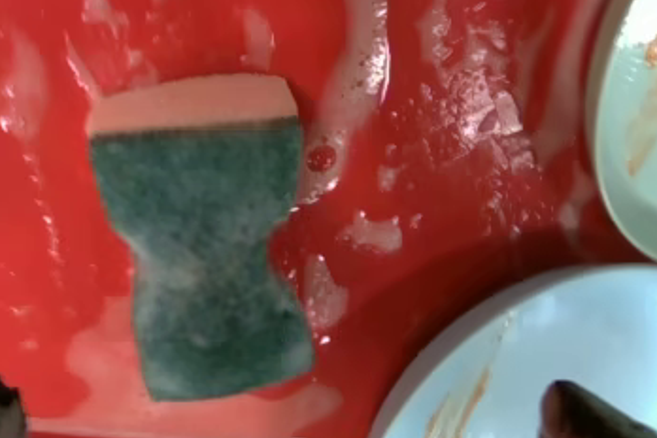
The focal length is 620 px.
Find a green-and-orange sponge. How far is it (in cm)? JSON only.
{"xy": [202, 227], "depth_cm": 16.4}
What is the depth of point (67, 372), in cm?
21.5
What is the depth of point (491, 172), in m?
0.216
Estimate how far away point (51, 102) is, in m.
0.171
